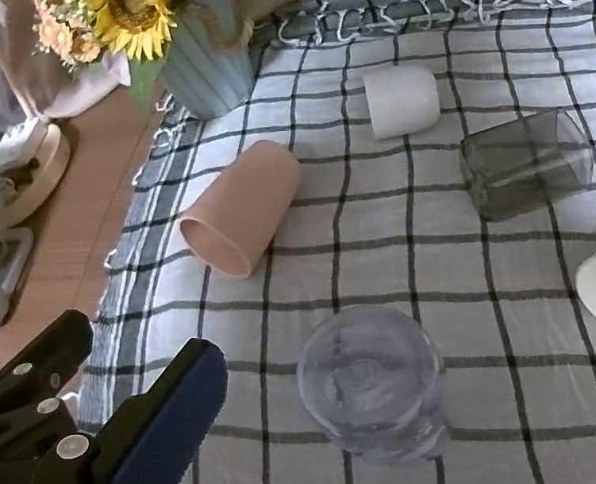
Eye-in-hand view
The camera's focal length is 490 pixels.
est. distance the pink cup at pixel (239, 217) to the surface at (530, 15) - 41.9 centimeters.
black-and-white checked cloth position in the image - (498, 306)
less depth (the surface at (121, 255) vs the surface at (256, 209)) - The surface at (256, 209).
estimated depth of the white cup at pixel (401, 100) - 40.8 centimeters.
